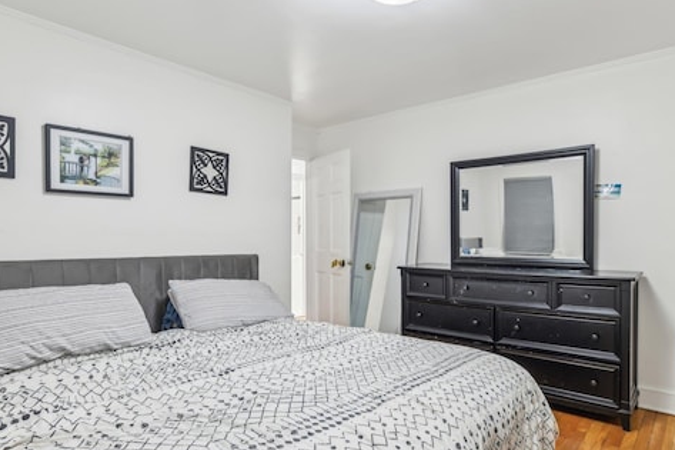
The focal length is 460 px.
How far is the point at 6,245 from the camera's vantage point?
7.81 ft

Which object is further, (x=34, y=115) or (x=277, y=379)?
(x=34, y=115)

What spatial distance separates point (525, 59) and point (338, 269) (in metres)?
2.44

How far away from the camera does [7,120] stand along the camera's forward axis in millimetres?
2386

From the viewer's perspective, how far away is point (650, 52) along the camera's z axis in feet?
10.0

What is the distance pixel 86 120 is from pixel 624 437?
366cm

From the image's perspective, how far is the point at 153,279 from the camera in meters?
2.91

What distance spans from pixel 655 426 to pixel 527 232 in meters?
1.46

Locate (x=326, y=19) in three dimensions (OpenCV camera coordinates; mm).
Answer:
(-65, -1118, 2548)

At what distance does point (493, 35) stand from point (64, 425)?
282 centimetres

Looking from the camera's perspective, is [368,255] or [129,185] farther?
[368,255]

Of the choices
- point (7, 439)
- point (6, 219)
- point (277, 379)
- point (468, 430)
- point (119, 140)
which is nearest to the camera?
point (7, 439)

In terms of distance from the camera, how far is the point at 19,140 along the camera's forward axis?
8.03ft

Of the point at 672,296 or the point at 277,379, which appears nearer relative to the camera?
the point at 277,379

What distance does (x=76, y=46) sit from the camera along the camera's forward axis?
2693mm

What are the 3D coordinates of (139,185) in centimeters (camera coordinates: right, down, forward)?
(-131, -26, 300)

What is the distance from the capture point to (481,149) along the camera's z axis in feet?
12.7

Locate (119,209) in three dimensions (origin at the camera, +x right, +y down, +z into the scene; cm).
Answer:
(-139, -10, 289)

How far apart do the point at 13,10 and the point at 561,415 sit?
399 cm

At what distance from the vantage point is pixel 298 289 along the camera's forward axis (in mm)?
6441

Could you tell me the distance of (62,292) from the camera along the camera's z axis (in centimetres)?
215

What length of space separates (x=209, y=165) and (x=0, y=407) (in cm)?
226

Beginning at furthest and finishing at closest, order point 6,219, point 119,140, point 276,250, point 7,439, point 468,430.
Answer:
point 276,250
point 119,140
point 6,219
point 468,430
point 7,439
